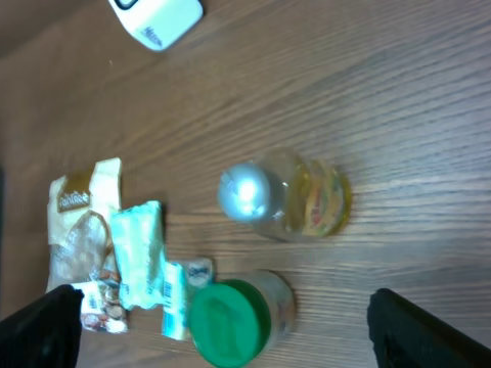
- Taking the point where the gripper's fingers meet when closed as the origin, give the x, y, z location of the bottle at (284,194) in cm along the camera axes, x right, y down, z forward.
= 2.8, -2.8, 8.7
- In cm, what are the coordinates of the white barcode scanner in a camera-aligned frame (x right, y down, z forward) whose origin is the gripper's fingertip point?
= -9.2, -22.9, 29.9
